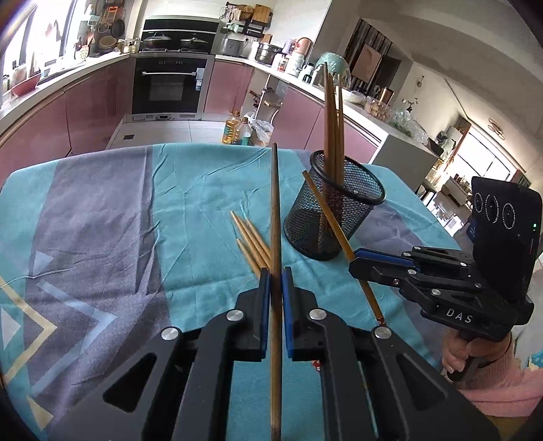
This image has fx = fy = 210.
distance camera the point at (156, 61)
(A) 44.5 cm
(B) 137.4 cm
(C) 78.2 cm
(D) 241.5 cm
(B) 137.4 cm
depth of the point at (140, 282)
(A) 27.5 cm
(B) 15.2 cm
(C) 8.4 cm
(D) 4.6 cm
(B) 15.2 cm
Which is nearer in depth, the point at (113, 211) or the point at (212, 134)?
(A) the point at (212, 134)
(B) the point at (113, 211)
(B) the point at (113, 211)
How far is the point at (412, 335) from me, looking through this camera?
(A) 18.5 cm
(B) 12.4 cm
(C) 8.3 cm
(A) 18.5 cm
Looking at this photo, what's the depth of the point at (302, 98)?
(A) 664.8 cm
(B) 196.0 cm
(C) 361.0 cm
(D) 106.5 cm
(D) 106.5 cm
How far do you reckon the point at (302, 98) is from the point at (412, 335)?
(A) 121.5 cm
(B) 57.7 cm
(C) 255.8 cm
(A) 121.5 cm
